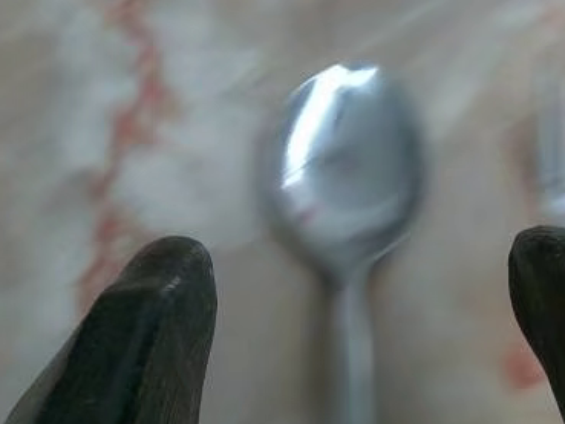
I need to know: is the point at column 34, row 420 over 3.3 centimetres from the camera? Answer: yep
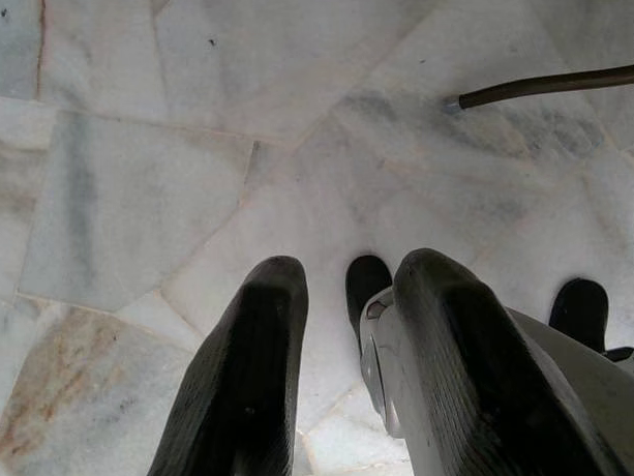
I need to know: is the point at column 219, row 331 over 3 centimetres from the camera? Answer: yep
